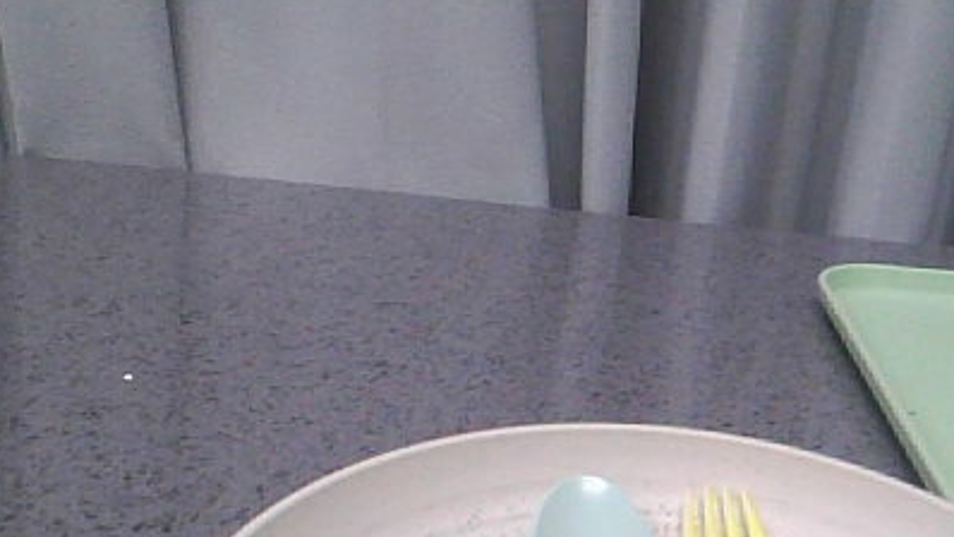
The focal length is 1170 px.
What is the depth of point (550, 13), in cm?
61.4
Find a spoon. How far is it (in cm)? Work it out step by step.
Location: (586, 531)
Edges: (533, 528), (651, 532)
Span in pixels = √((651 − 533)² + (532 − 528)²) = 118 px
Actual span ≈ 3.1 cm
Depth = focal length × actual span ÷ span in pixels = 1170 × 3.1 ÷ 118 = 30.7 cm
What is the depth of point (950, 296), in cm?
55.3
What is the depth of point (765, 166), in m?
0.665
